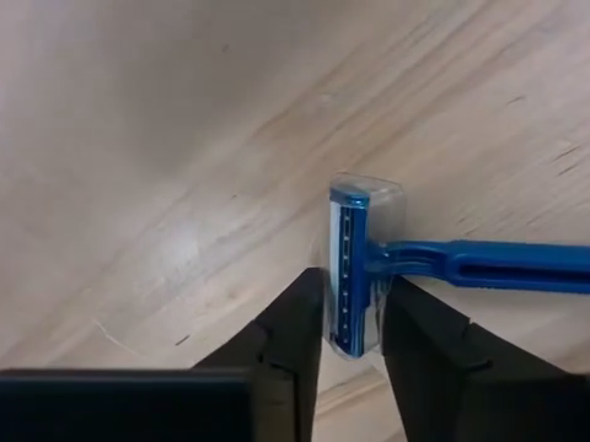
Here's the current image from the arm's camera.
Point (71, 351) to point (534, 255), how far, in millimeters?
152
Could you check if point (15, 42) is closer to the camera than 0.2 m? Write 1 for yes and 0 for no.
1
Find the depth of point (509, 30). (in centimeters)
7.5
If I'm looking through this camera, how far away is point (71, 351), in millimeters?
146
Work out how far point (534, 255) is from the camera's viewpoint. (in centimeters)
9.1
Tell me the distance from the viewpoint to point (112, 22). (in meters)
0.090
